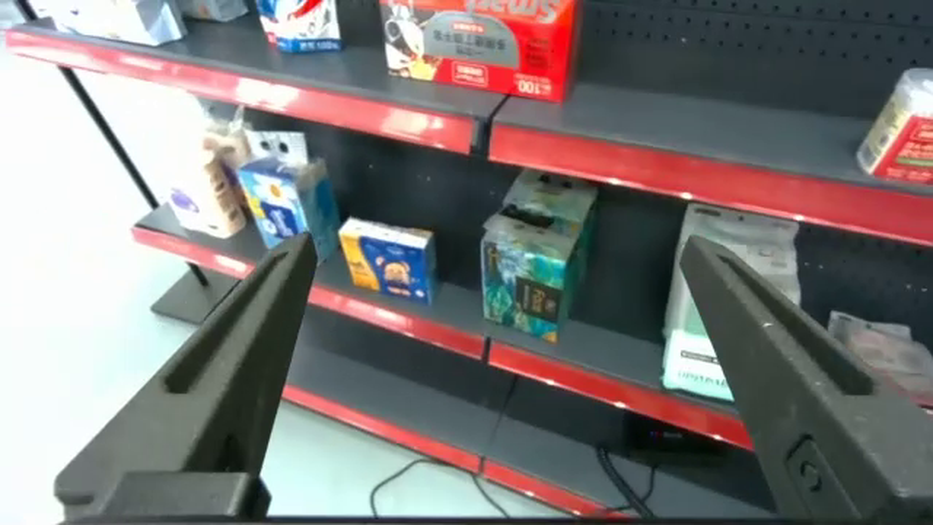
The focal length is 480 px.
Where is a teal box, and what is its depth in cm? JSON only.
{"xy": [286, 188], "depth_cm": 80.6}
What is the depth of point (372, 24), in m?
0.759
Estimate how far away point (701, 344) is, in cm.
71.6
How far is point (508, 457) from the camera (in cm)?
101.5
